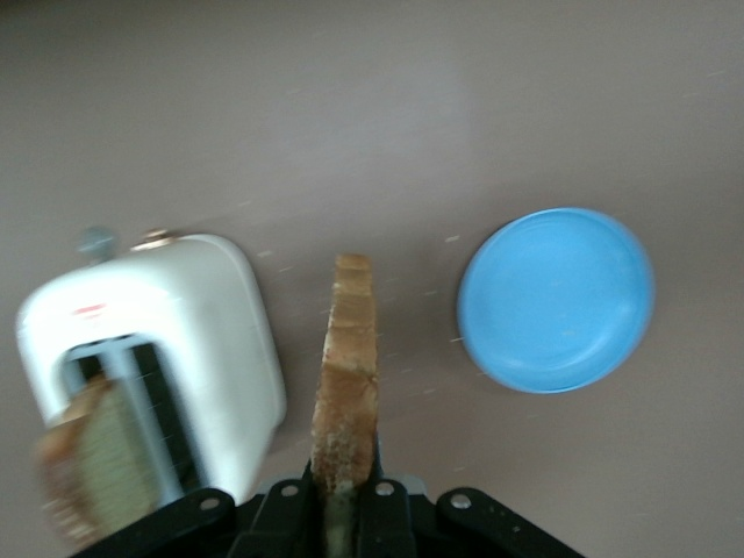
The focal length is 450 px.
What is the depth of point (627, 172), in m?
0.464
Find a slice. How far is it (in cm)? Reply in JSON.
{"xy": [350, 372], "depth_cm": 13.6}
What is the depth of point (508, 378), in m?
0.488
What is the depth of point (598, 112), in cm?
45.0
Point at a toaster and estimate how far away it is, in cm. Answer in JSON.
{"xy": [221, 337], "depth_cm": 35.7}
